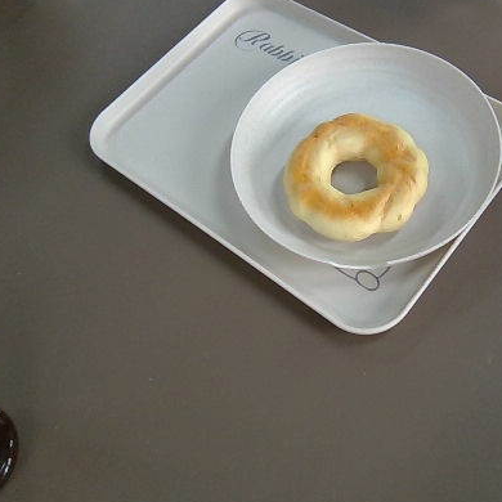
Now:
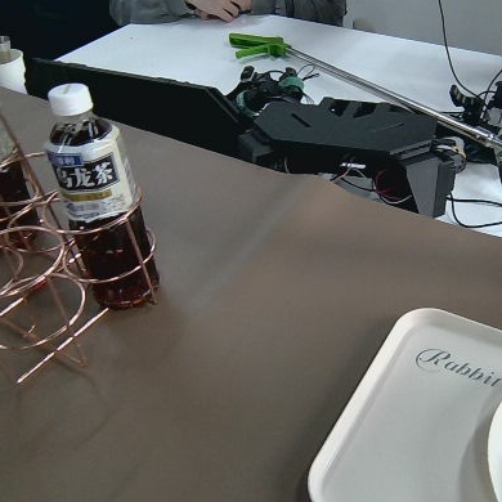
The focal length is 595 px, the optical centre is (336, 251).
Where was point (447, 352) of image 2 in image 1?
[267, 33]
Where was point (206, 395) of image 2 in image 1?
[42, 55]
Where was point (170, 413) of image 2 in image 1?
[8, 67]
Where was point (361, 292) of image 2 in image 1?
out of view
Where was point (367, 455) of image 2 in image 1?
[158, 114]
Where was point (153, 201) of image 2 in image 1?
out of view
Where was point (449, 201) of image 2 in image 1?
out of view
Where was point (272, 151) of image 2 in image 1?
out of view
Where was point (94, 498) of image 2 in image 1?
out of view
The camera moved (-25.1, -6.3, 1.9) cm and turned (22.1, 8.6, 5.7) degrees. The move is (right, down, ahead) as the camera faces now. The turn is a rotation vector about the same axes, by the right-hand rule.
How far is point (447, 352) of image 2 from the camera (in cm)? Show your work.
Match in image 1: (267, 33)
Lens distortion: small
With the camera's turn undone = (267, 33) rotated by (-22.1, -8.6, -5.7) degrees = (171, 281)
Disparity in x = 171 - 447 = -276 px
Pixels from centre = 171 - 336 = -165 px
Depth = (focal length * move right - pixels from centre * move ahead) / disparity = (595 * (-25.1) - (-165) * 1.9) / (-276) = (-14934.5 - (-313.5)) / (-276) = -14621 / (-276) = 53.0 cm
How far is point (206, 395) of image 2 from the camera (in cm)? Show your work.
Match in image 1: (42, 55)
Lens distortion: small
With the camera's turn undone = (42, 55) rotated by (-22.1, -8.6, -5.7) degrees = (-71, 320)
Disparity in x = -71 - 206 = -277 px
Pixels from centre = -71 - 336 = -407 px
Depth = (focal length * move right - pixels from centre * move ahead) / disparity = (595 * (-25.1) - (-407) * 1.9) / (-277) = (-14934.5 - (-773.3)) / (-277) = -14161.2 / (-277) = 51.1 cm
